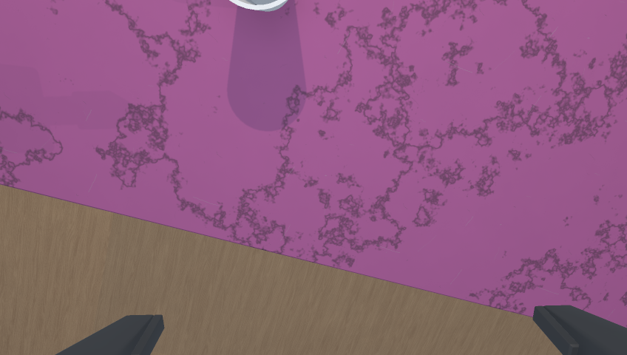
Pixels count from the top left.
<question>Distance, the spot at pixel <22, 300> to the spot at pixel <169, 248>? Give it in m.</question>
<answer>about 0.538 metres</answer>
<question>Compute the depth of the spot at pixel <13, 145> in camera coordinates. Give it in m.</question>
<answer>about 0.378 metres</answer>
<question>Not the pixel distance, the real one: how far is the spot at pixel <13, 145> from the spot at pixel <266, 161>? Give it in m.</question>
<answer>about 0.244 metres</answer>
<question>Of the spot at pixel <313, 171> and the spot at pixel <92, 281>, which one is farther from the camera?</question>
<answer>the spot at pixel <92, 281></answer>
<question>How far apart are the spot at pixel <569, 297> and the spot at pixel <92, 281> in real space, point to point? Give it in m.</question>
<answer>about 1.353 metres</answer>
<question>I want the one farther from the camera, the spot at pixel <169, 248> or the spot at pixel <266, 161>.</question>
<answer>the spot at pixel <169, 248></answer>
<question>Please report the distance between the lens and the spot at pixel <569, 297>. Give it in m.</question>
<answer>about 0.458 metres</answer>
